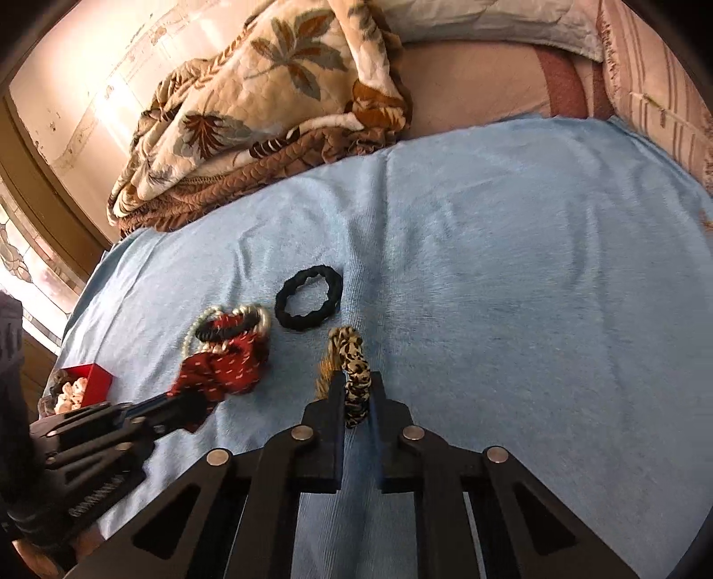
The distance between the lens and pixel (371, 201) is 25.2 cm.
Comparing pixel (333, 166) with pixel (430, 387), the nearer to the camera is pixel (430, 387).
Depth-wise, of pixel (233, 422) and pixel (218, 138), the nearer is pixel (233, 422).
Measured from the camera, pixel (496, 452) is 6.6 cm away.
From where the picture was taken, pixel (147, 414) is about 11.0 cm away.
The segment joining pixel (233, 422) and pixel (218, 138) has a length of 38.4 cm.
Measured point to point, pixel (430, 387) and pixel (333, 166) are 32.8 cm apart.
